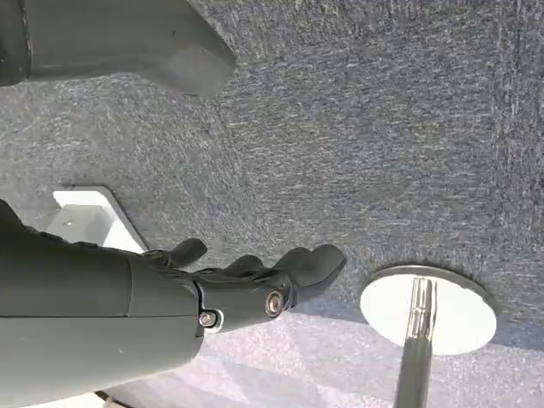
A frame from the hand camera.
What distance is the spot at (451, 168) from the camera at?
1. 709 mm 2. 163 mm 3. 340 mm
1
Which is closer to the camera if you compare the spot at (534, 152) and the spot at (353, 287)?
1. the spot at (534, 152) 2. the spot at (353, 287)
1
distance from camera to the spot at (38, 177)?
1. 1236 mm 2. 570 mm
1
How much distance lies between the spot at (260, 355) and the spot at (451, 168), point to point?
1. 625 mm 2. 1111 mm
2
